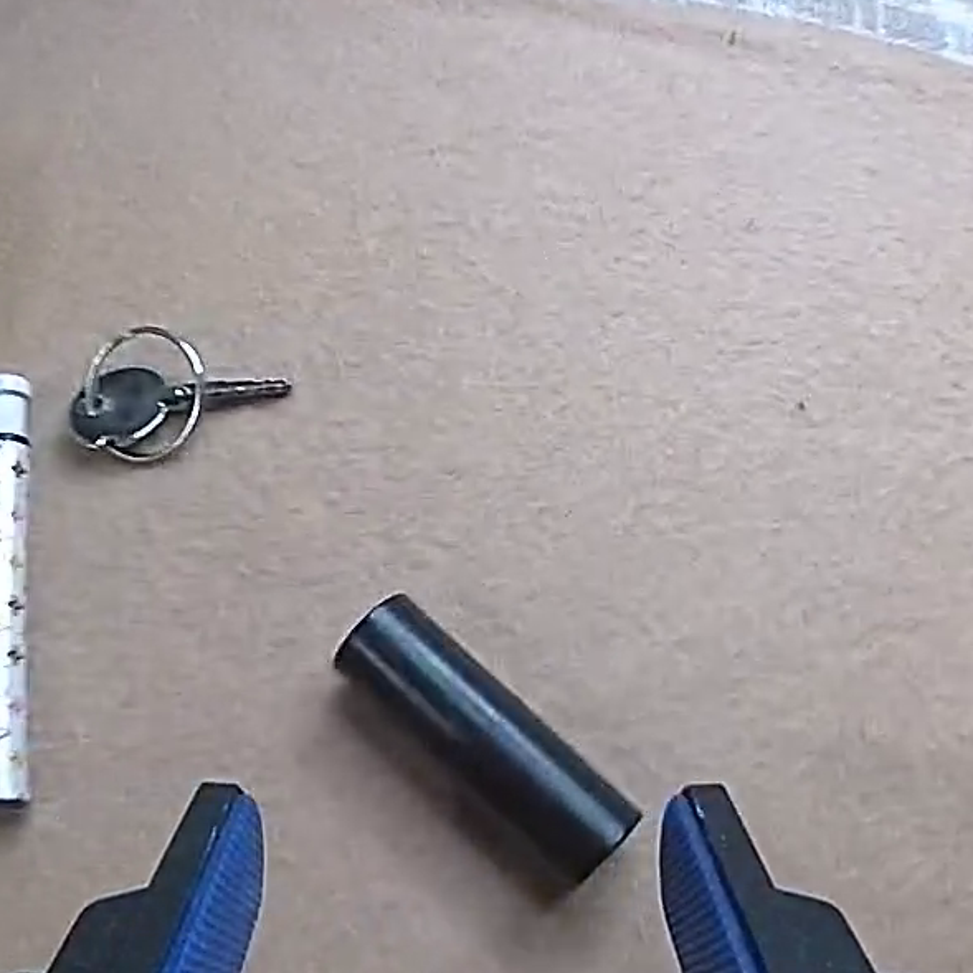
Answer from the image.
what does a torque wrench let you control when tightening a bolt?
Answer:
how much torque is applied
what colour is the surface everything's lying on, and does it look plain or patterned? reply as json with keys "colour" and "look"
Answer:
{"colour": "light brown", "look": "plain"}
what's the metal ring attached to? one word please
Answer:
key
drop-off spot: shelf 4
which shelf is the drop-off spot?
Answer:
the drop-off spot is shelf 4.
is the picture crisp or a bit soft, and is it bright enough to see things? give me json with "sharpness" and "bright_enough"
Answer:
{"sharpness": "a bit soft", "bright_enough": true}
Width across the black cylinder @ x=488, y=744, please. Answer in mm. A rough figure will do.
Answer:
15
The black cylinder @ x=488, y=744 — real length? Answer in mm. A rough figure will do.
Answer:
51
